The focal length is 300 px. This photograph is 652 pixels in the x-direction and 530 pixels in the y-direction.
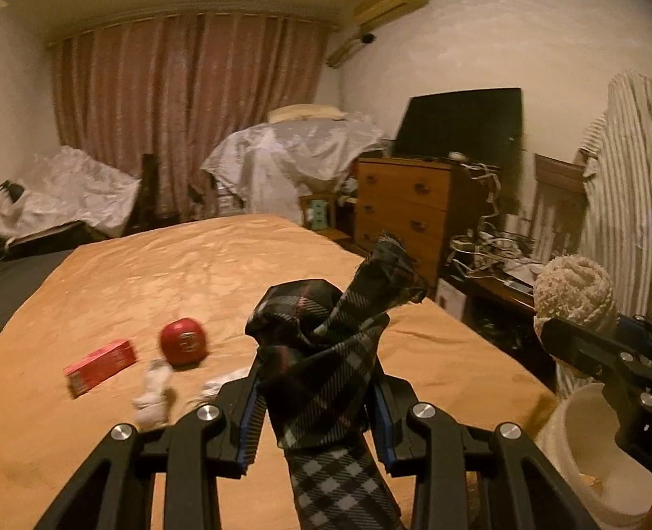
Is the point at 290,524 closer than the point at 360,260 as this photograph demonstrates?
Yes

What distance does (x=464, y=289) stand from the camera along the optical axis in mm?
1137

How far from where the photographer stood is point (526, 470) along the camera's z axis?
47 mm

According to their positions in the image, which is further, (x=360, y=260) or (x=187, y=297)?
(x=360, y=260)

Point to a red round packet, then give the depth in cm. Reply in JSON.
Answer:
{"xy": [183, 342], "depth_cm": 38.1}

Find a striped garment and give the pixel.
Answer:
[641,176]

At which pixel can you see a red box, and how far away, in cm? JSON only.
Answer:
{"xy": [101, 365], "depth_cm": 32.9}

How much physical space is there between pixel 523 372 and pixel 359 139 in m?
2.04

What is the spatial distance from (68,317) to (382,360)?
27.52 inches

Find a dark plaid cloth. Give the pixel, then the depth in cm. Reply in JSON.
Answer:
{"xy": [322, 363], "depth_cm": 8.7}

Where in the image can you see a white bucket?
(588,454)

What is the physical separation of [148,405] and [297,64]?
303.1 cm

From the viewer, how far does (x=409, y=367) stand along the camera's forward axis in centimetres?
41.0

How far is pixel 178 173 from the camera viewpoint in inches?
86.49

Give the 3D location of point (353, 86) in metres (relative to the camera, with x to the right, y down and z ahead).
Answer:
(0.267, -1.704, 2.424)

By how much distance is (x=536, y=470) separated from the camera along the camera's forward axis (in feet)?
0.14

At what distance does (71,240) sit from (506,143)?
2.38 meters

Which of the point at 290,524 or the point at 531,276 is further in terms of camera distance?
the point at 531,276

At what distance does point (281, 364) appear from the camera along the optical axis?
8.8 centimetres

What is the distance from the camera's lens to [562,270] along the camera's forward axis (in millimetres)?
116

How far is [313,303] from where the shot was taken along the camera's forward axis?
0.323 ft

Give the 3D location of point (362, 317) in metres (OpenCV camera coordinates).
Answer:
(0.012, 0.017, 0.096)

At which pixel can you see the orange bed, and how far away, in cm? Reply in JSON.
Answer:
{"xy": [123, 281], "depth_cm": 69.3}
